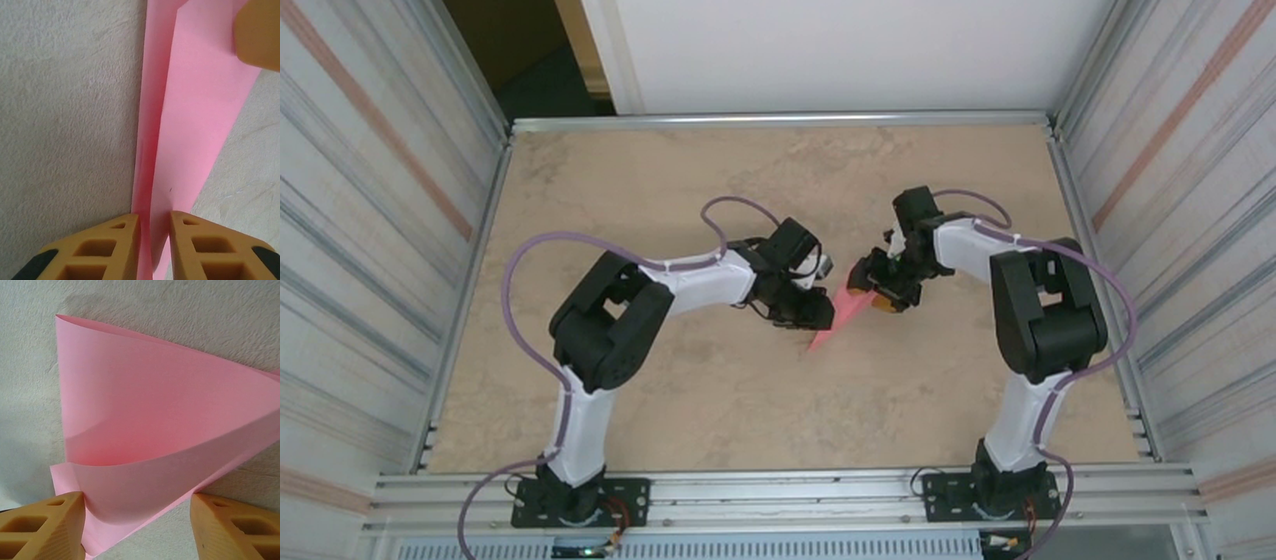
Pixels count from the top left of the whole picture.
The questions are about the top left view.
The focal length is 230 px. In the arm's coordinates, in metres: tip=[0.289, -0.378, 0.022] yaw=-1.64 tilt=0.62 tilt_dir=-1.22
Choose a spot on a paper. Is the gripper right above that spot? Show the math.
Paper: at (198, 104)
Spot straight below the gripper: (152, 221)
Offset right in the image ≈ 0.022 m
Offset up in the image ≈ 0.047 m
Image right, in the arm's axes = (cos(yaw), sin(yaw)) = (cos(-1.64), sin(-1.64)) = (-0.069, -0.998)
Image up, in the arm's axes = (-sin(yaw), cos(yaw)) = (0.998, -0.069)
Move = offset right × image right + offset up × image up = 0.022 × (-0.069, -0.998) + 0.047 × (0.998, -0.069) = (0.045, -0.025) m
New position = tip + move = (0.289, -0.378) + (0.045, -0.025) = (0.334, -0.403) m
Distance to move = √(0.045² + (-0.025)²) = 0.051 m
Lined up (within 0.02 m)? 0.051 ≥ 0.02, so no
